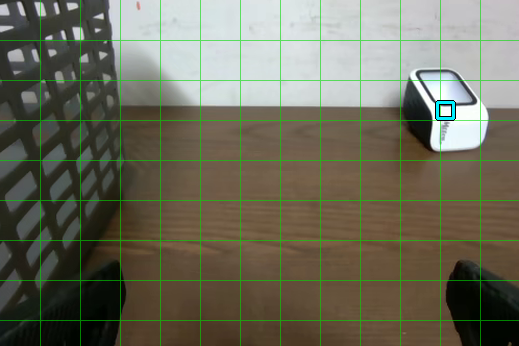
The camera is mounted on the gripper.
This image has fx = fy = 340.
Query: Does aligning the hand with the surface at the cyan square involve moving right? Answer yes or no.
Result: yes
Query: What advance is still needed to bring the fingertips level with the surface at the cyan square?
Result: The forward offset of the surface at the cyan square from the gripper's fingertips along the gripper's pointing direction is 37.2 cm.
